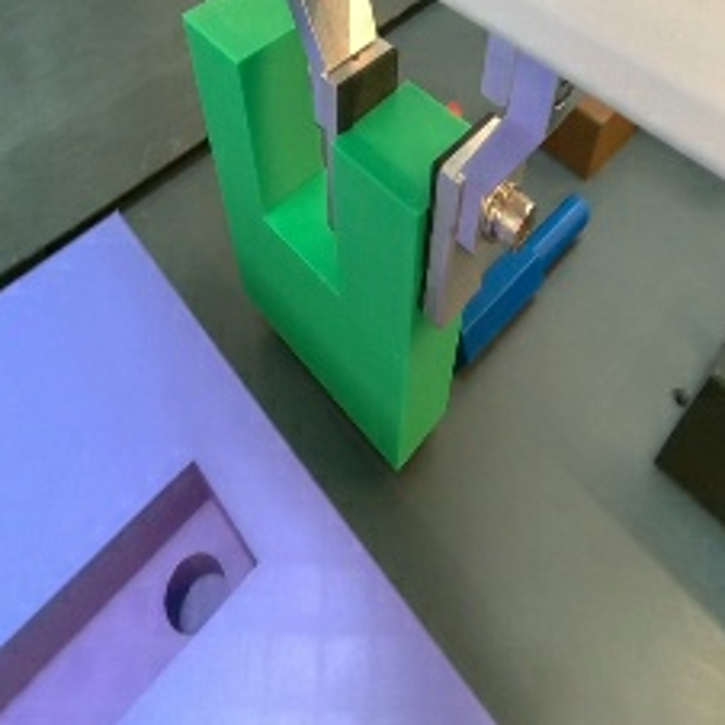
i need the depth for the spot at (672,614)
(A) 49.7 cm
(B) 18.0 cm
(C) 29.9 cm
(B)

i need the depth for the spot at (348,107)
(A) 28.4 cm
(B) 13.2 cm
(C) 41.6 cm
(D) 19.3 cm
(B)

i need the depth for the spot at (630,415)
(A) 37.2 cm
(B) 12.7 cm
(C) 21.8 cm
(C)

